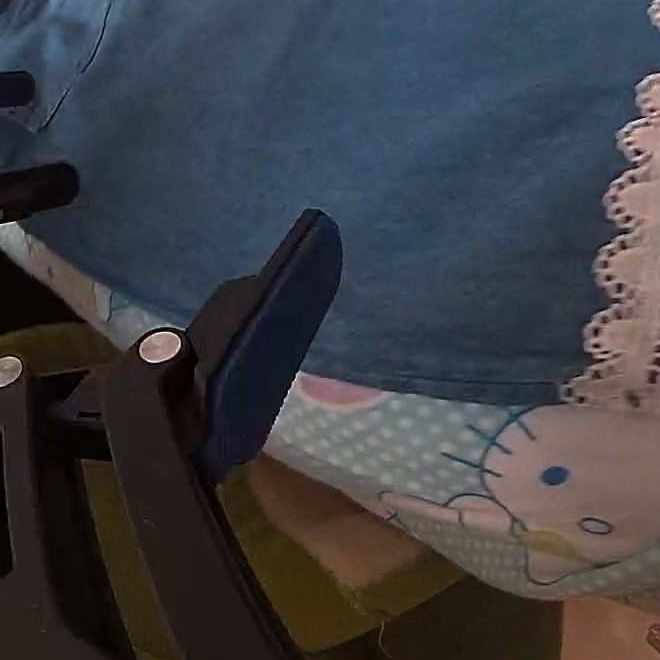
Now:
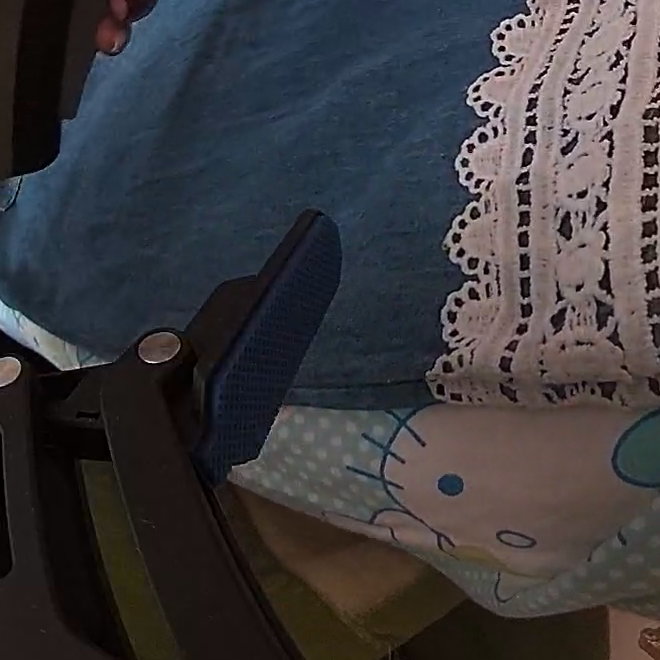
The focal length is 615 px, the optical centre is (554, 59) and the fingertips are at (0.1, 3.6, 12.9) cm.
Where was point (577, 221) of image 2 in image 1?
out of view
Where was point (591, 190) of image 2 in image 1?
out of view
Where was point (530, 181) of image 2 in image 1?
out of view
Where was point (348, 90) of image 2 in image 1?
[485, 106]
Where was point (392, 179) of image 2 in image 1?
[544, 201]
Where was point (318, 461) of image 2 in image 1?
[410, 446]
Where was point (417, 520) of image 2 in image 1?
[499, 505]
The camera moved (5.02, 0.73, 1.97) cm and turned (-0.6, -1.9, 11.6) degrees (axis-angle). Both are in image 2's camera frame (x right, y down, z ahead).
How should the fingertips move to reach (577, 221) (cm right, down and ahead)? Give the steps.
Same point in image 1: out of view, so can't triangulate
Depth ≈ 11.6 cm
Right of the camera = (x - centre x) × depth / focal length = (577 - 554) × 11.6 / 615 = 0.4 cm
Down from the camera = (y - centre y) × depth / focal length = (221 - 59) × 11.6 / 615 = 3.1 cm
From the fingertips = (right, down, depth) - fingertips = (0.4, 3.1, 11.6) - (0.1, 3.6, 12.9) = (0.3, -0.5, -1.3) cm
Between the fingers? yes
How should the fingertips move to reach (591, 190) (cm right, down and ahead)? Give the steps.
Same point in image 1: out of view, so can't triangulate
Depth ≈ 11.7 cm
Right of the camera = (x - centre x) × depth / focal length = (591 - 554) × 11.7 / 615 = 0.7 cm
Down from the camera = (y - centre y) × depth / focal length = (190 - 59) × 11.7 / 615 = 2.5 cm
From the fingertips = (right, down, depth) - fingertips = (0.7, 2.5, 11.7) - (0.1, 3.6, 12.9) = (0.6, -1.1, -1.2) cm
Between the fingers? maybe
